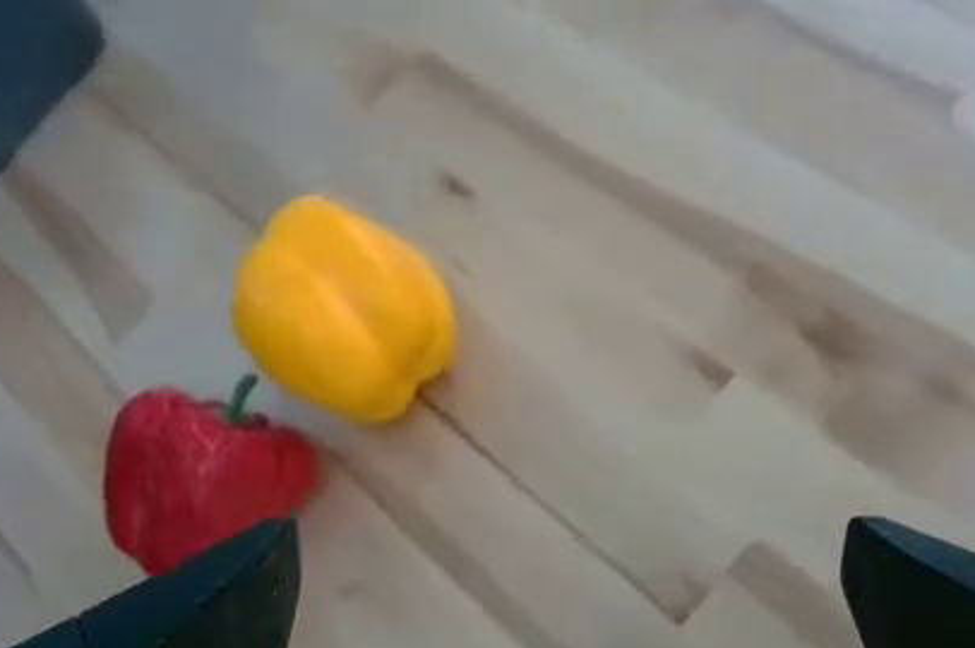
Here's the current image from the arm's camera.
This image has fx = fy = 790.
Would nudging the yellow pepper at (342, 303) a little to the left in the camera's view make the gap between the yellow pepper at (342, 303) and the gripper smaller or larger? larger
Starting at the middle of the photo, does the path to the red pepper at (210, 469) head away from or towards the right border? away from
